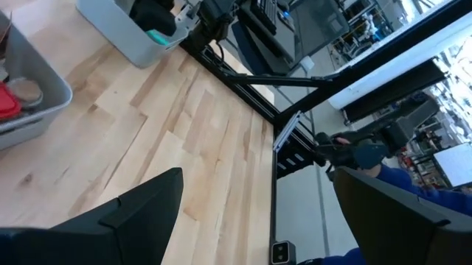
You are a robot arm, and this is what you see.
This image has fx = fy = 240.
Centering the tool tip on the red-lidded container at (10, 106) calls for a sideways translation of 24.4 cm to the left.
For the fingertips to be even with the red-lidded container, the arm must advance 14.1 cm.
